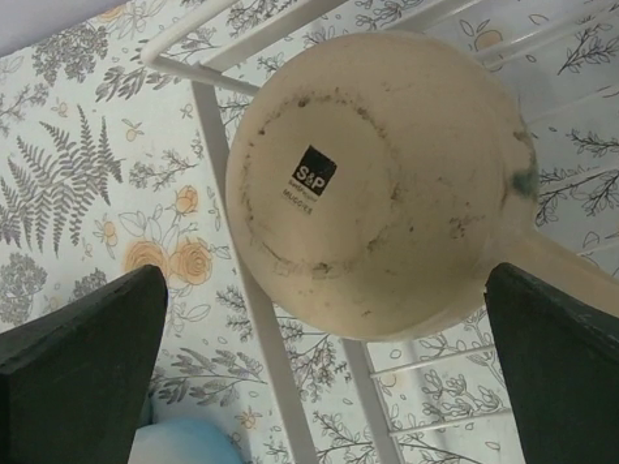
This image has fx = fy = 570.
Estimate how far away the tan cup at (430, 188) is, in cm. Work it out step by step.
True size ≈ 8.2 cm
Opposite edges: (421, 35), (440, 329)
Apparent size = √((440 - 421)² + (329 - 35)²) = 295 px
Depth = focal length · true size / apparent size = 570 · 8.2 / 295 = 15.8 cm
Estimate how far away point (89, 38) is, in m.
0.395
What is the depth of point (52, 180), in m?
0.413
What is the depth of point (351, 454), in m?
0.300
